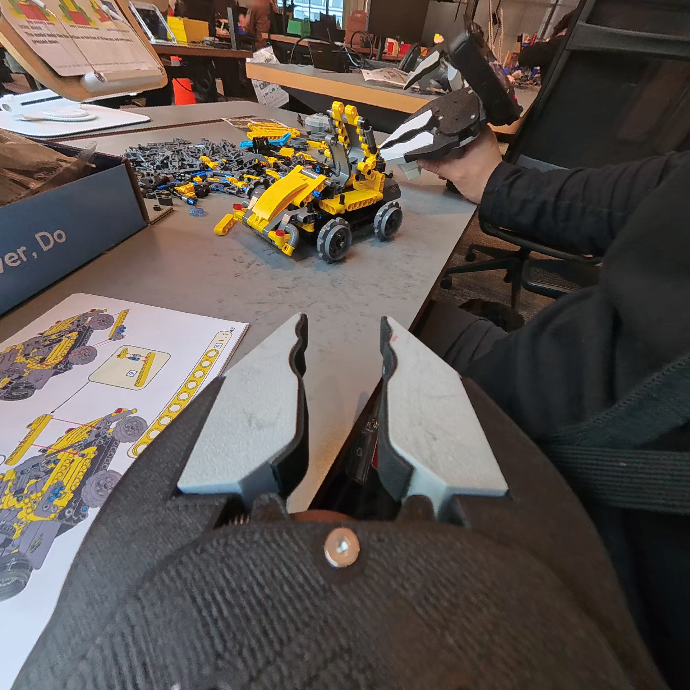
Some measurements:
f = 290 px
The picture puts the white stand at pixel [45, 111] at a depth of 0.492 m.
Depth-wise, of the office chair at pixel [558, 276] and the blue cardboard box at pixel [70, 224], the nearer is the blue cardboard box.
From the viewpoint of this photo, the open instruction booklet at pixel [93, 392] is 0.153 m away.
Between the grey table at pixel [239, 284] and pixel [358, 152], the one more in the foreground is the grey table at pixel [239, 284].
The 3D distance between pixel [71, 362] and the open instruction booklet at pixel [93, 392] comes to 0.030 m.
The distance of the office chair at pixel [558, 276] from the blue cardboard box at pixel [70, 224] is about 0.510 m.
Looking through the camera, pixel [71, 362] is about 0.164 m away.
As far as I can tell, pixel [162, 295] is 0.215 m from the camera.
